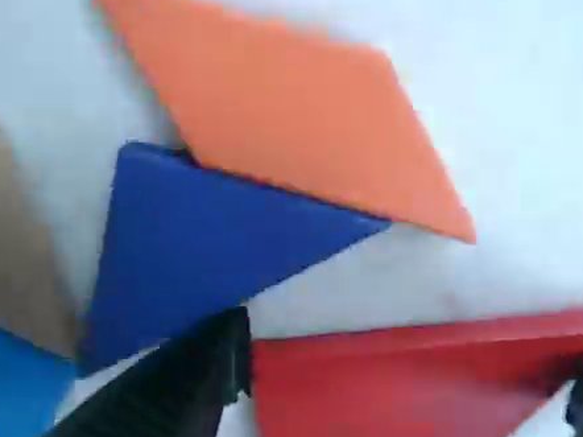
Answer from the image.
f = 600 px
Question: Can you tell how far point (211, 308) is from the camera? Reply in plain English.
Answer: In camera coordinates, point (211, 308) has a depth of 12.2cm.

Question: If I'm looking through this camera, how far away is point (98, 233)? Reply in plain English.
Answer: Point (98, 233) is at a depth of 12.1cm.

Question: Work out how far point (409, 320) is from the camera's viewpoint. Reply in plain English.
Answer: Along the camera's viewing axis, point (409, 320) is 12.9cm out.

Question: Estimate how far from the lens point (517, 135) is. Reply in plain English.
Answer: From the viewpoint of this photo, point (517, 135) is 11.3cm away.

